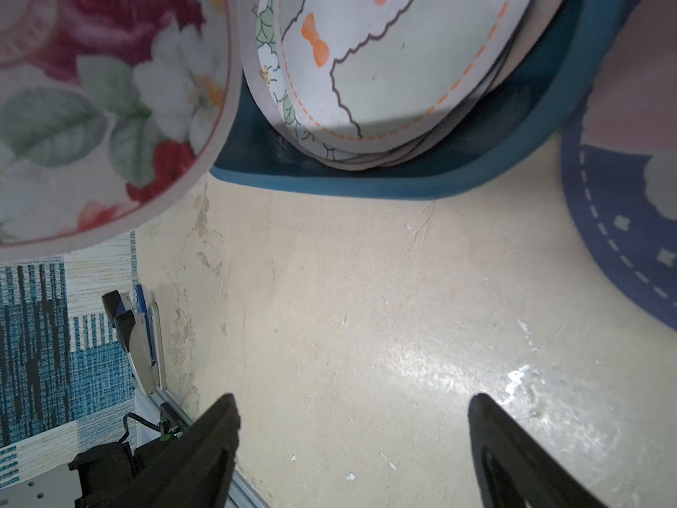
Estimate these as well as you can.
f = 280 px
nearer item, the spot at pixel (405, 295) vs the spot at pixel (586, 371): spot at pixel (586, 371)
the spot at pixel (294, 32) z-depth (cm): 21.9
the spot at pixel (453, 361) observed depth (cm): 17.9
